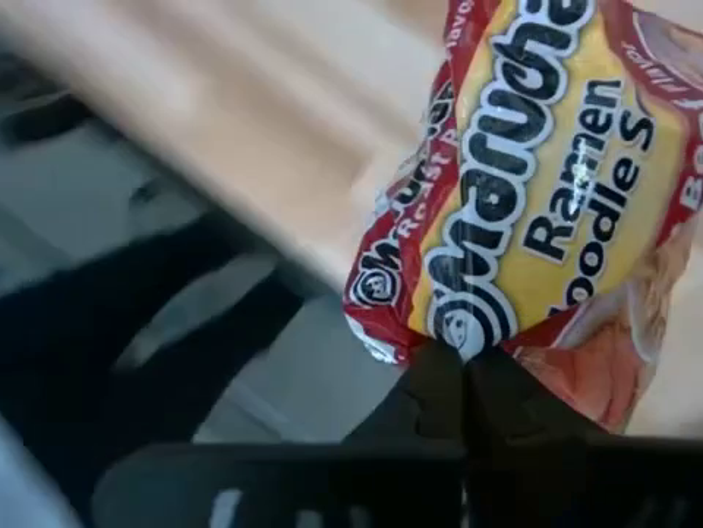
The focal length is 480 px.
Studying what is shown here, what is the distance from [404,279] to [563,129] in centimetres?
4.2

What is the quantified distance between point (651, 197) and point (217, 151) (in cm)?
20.1

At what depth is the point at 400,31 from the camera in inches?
7.04

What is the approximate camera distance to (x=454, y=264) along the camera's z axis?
0.089 metres

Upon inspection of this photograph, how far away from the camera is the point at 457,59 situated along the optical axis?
0.299ft

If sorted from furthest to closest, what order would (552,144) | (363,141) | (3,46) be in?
(3,46) → (363,141) → (552,144)

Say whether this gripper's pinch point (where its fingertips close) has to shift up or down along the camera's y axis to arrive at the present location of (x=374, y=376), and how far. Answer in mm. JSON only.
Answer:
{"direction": "down", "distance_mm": 45}

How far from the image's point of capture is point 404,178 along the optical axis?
0.340 feet

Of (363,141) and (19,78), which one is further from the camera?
(19,78)

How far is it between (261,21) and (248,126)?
46mm

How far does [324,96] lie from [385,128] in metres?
0.030

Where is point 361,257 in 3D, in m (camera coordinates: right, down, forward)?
(0.002, -0.001, 0.108)

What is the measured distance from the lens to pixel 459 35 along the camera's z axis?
3.64 inches

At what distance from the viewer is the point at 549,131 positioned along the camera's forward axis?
0.082 metres

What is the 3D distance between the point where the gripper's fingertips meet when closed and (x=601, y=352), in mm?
33

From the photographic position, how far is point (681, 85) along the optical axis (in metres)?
0.082

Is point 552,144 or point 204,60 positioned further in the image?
point 204,60

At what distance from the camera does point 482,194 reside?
0.085 meters

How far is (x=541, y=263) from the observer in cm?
8.5

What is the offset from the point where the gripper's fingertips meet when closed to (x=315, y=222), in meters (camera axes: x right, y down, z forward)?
(-0.040, -0.040, 0.129)

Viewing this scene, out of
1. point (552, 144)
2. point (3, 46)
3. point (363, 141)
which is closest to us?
point (552, 144)

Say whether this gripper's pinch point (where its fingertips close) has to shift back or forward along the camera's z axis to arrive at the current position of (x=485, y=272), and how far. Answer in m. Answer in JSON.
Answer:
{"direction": "back", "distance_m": 0.021}

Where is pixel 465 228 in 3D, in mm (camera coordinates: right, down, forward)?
(21, -7, 87)

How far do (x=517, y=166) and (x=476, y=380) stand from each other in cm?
3.9

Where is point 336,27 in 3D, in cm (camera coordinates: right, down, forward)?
(-0.6, -9.3, 18.8)

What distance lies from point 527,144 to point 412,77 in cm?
11.5
